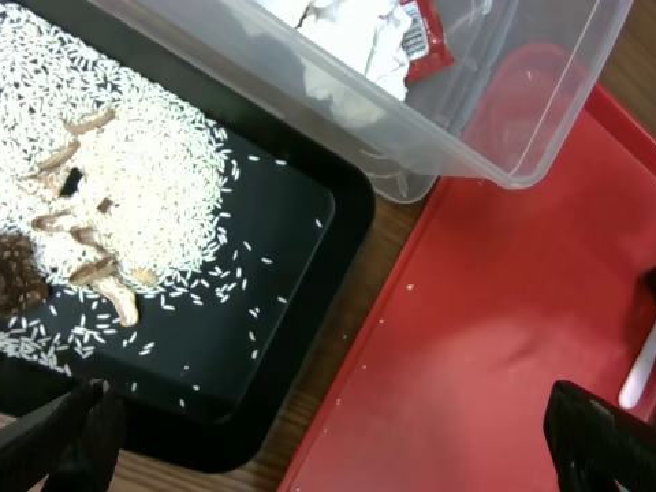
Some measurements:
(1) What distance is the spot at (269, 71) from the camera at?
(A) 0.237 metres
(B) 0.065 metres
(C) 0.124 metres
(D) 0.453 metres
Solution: A
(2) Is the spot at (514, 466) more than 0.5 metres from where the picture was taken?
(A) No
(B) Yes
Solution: A
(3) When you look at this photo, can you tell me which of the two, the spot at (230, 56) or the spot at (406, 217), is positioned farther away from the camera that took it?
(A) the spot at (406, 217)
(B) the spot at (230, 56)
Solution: A
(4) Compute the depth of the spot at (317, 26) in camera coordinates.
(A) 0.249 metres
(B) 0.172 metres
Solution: A
